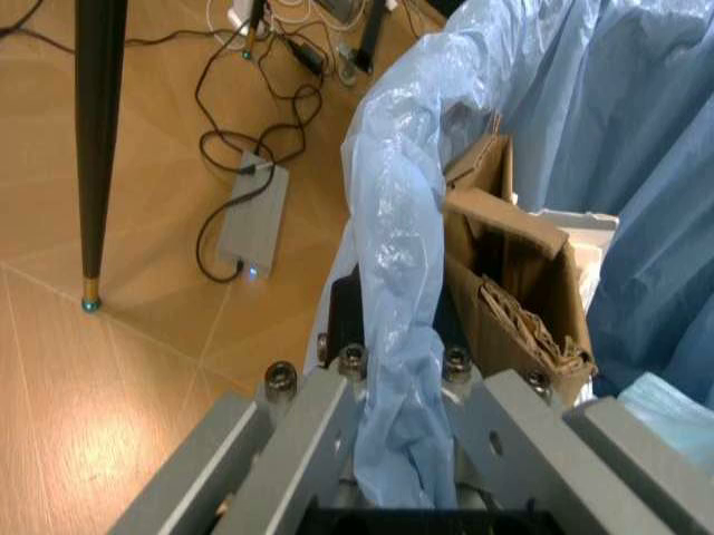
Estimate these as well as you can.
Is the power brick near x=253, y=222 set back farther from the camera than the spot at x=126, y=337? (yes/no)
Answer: yes
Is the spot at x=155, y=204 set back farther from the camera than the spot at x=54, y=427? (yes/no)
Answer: yes
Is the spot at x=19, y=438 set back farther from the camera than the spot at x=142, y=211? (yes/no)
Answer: no
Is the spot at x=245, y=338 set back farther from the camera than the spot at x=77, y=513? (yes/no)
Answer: yes
